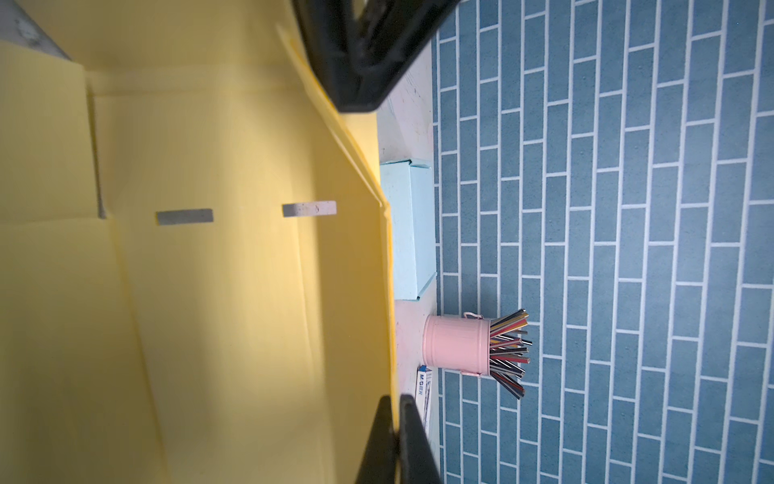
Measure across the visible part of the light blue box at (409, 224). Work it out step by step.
Physical size ≈ 15.1 cm
Opposite edges: (405, 160), (415, 298)
Size in pixels = √((415 − 405)² + (298 − 160)²) = 138 px
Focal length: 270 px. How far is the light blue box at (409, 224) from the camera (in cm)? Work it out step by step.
Distance from the camera = focal length × physical size / size in pixels = 270 × 15.1 / 138 = 29.5 cm
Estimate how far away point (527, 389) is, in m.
0.594
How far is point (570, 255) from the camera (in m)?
0.536
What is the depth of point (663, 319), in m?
0.494
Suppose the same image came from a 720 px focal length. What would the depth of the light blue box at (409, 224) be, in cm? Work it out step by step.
Distance from the camera = focal length × physical size / size in pixels = 720 × 15.1 / 138 = 78.8 cm
